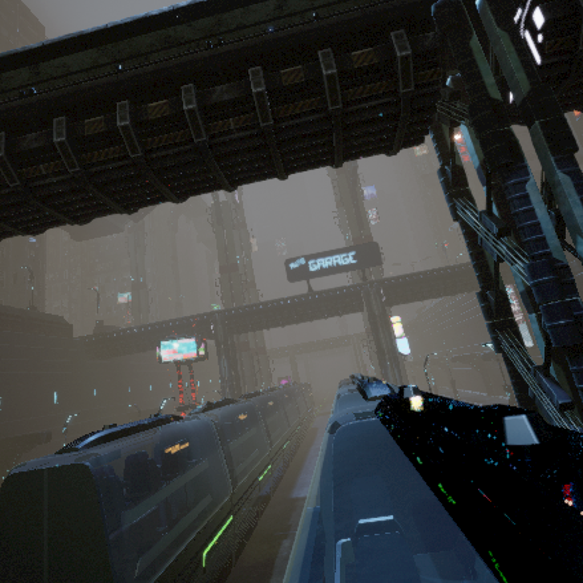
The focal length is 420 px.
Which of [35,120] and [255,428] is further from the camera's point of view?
[255,428]

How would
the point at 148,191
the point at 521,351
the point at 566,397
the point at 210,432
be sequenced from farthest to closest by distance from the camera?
the point at 210,432, the point at 148,191, the point at 521,351, the point at 566,397

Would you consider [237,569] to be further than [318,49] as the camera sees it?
Yes

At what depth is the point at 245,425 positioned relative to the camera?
912 inches

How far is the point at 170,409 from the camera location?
56.0 m

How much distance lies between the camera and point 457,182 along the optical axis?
976cm

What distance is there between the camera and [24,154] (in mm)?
8065

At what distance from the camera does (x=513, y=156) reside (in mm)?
7192

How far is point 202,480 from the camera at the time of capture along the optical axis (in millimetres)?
15896

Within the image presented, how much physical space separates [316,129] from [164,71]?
125 inches

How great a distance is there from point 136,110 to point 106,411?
39049 mm

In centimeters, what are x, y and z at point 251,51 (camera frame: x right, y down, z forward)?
(-75, -454, 748)

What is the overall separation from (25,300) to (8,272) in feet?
13.5

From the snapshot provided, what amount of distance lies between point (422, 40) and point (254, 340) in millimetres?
52303

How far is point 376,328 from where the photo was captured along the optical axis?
1438 inches

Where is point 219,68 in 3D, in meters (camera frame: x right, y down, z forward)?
(-1.38, -4.29, 7.63)

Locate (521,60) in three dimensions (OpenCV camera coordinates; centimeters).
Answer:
(413, -419, 747)

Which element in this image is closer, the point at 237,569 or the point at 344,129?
the point at 344,129

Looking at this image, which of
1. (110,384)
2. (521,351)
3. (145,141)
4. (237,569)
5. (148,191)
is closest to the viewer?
(145,141)

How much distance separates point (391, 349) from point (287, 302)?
31.8ft

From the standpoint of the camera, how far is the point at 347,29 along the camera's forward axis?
24.2 feet

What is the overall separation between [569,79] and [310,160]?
5130 millimetres

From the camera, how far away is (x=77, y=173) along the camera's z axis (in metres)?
8.17
